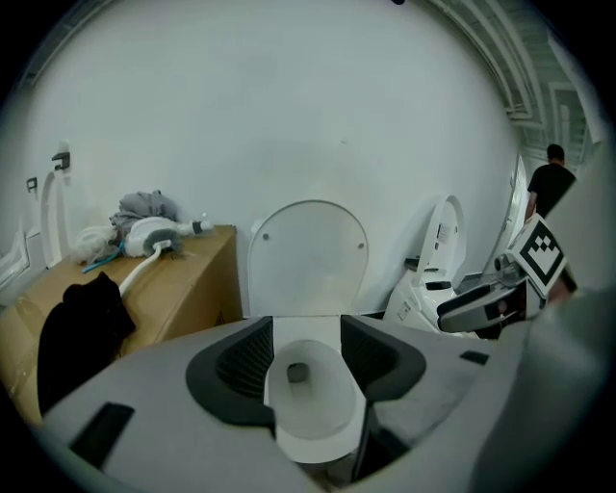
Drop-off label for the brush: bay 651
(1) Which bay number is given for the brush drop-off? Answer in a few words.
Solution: Bay 651
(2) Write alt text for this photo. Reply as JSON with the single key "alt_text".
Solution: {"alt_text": "Wide-angle view over a gripper facing a white toilet with its lid up, with a cardboard box on the left and a person in a dark shirt at the far right."}
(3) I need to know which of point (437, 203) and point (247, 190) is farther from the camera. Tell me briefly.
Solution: Point (437, 203), I'd say.
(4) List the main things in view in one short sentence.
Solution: There are white toilets, a cardboard box with cloth and other items on it, a black-and-white square marker, a gripper and a person in a dark shirt.
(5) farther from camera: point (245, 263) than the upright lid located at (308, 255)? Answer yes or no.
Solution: yes
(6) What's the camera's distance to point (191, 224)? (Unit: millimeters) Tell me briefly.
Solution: 422 millimeters or so.
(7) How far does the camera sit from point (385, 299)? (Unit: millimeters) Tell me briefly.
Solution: I'd estimate 965 millimeters.
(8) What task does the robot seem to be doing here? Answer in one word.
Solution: Cleaning
